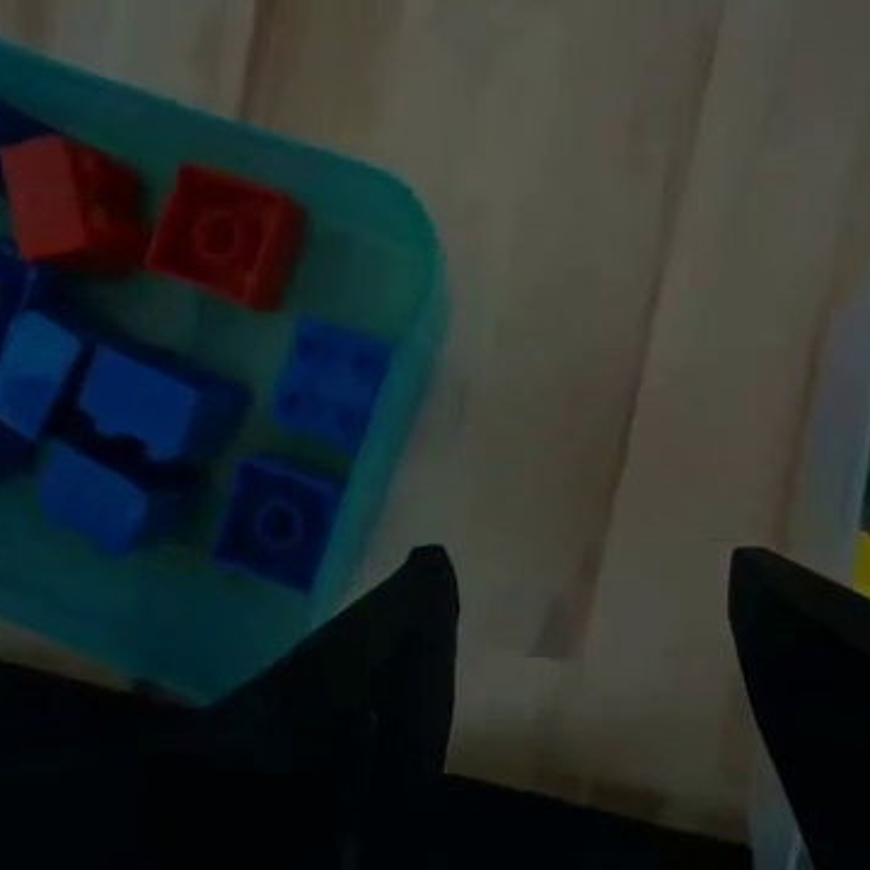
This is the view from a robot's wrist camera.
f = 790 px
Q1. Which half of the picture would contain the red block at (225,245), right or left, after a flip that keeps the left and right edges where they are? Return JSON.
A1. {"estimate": "left"}

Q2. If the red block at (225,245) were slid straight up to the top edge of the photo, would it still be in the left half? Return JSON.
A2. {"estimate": "yes"}

